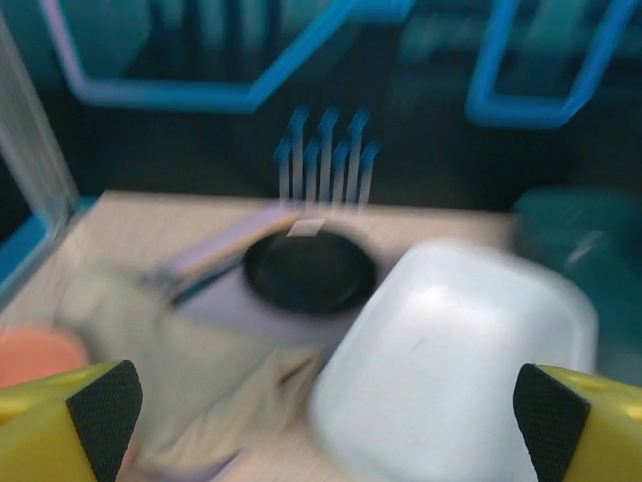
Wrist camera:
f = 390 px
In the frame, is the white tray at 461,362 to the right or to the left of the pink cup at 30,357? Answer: right
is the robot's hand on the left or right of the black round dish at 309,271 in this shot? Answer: right
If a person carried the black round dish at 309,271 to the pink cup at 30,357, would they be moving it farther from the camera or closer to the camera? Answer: closer
